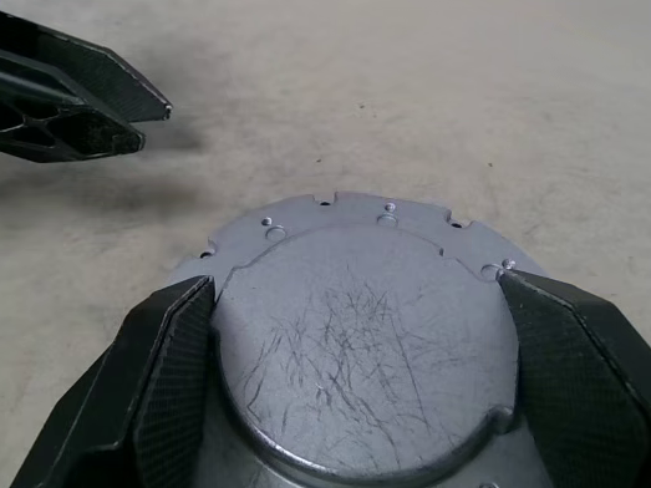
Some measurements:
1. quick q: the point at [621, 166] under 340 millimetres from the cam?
Yep
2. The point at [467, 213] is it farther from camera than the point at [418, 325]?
Yep
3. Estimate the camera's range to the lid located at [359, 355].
90 millimetres
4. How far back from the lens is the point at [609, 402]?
66 millimetres
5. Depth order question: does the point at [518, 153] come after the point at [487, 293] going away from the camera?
Yep
